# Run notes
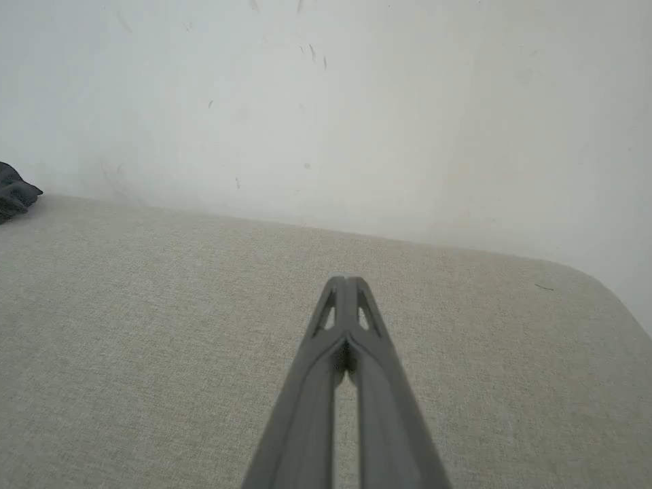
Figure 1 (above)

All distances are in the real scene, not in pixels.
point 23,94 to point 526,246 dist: 90 cm
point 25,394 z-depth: 23 cm
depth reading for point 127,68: 52 cm
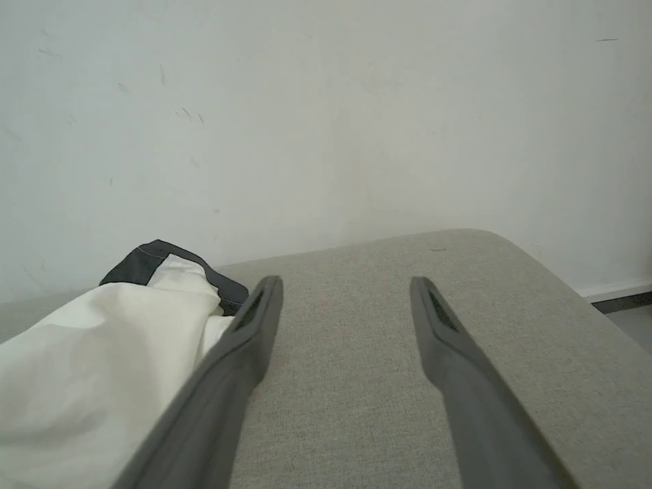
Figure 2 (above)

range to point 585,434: 20 cm
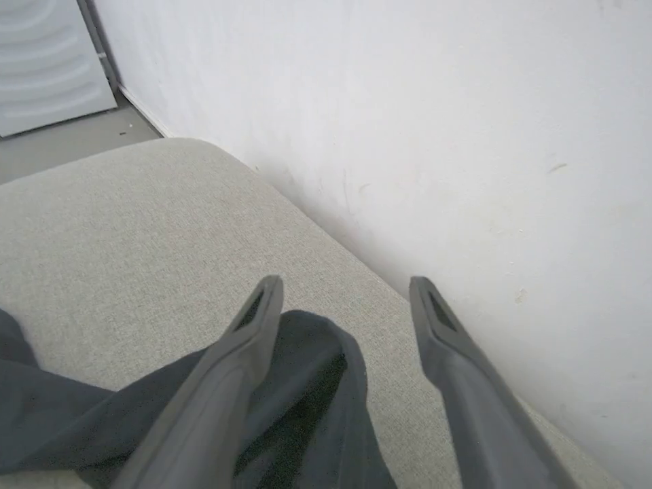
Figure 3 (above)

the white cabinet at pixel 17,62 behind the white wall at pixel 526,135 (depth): 87 cm
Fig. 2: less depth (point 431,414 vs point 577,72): point 431,414
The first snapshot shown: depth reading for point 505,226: 53 cm
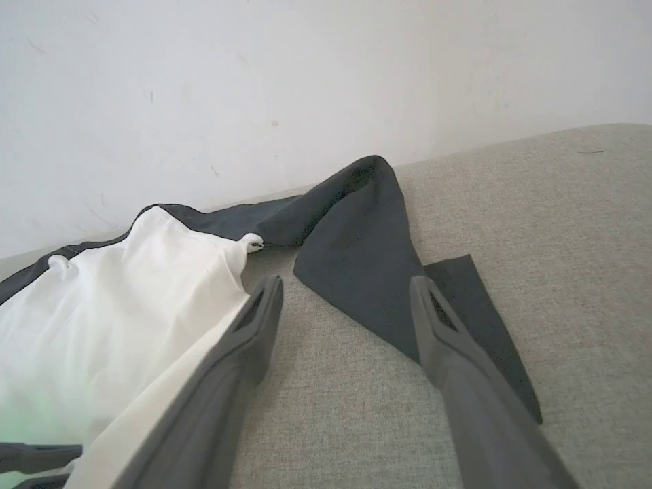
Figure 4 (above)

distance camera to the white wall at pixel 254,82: 45 cm
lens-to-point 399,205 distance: 26 cm
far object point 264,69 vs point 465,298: point 264,69
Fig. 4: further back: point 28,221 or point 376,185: point 28,221
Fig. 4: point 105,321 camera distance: 27 cm
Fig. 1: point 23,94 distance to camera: 58 cm
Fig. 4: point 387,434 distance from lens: 15 cm
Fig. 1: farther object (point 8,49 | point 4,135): point 4,135
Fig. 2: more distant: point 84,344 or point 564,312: point 564,312
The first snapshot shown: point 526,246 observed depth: 54 cm
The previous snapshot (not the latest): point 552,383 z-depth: 30 cm
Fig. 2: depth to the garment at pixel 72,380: 19 cm
